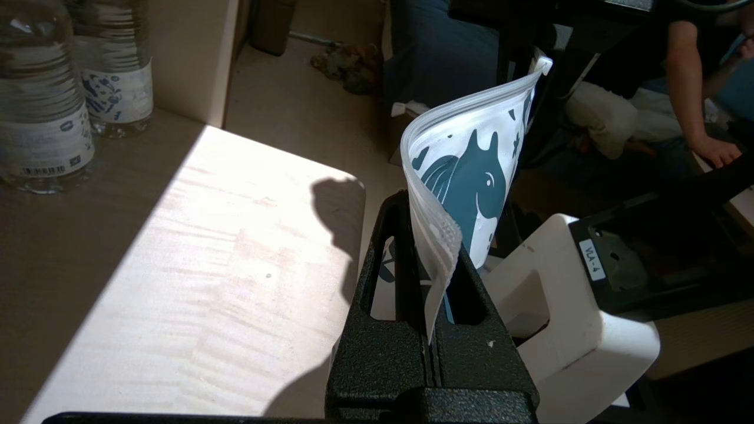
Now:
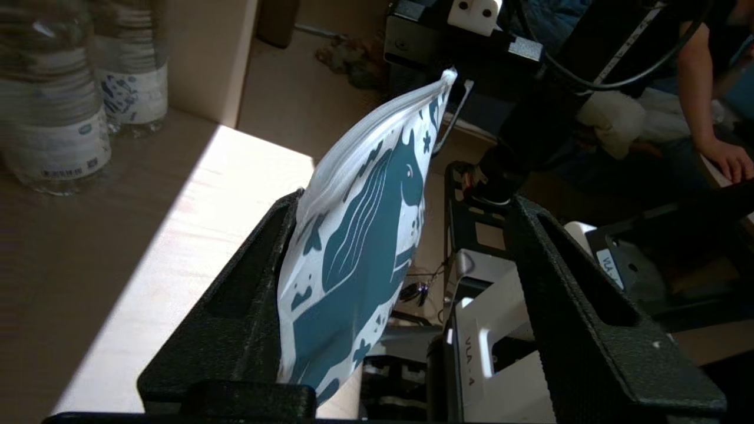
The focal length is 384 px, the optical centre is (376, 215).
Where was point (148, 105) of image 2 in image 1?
[132, 105]
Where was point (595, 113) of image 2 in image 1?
[588, 113]
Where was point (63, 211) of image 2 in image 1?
[46, 209]
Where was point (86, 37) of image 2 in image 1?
[64, 33]
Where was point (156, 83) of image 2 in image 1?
[140, 83]
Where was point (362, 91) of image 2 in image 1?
[356, 96]
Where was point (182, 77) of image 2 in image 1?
[167, 77]
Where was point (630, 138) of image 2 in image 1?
[623, 137]
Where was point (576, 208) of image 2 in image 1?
[574, 205]
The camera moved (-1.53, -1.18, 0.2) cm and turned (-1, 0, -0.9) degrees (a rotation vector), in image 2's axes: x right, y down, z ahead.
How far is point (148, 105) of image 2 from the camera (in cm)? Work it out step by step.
In image 1: (132, 105)
Lens distortion: small
Without the rotation = (132, 105) rotated by (1, 0, 0.9) degrees = (133, 94)
Shift in x = 133 − 148 = -15 px
Pixels from centre = 133 − 376 = -243 px
Depth = (focal length × move right − pixels from centre × move ahead) / shift = (384 × (-1.53) − (-243) × 0.2) / (-15) = (-587.52 − (-48.6)) / (-15) = -538.92 / (-15) = 35.9 cm
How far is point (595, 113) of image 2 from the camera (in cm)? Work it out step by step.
In image 1: (588, 113)
Lens distortion: small
Without the rotation = (588, 113) rotated by (1, 0, 0.9) degrees = (591, 109)
Shift in x = 591 − 595 = -4 px, too small to triangulate
Estimated depth ≈ 144.8 cm
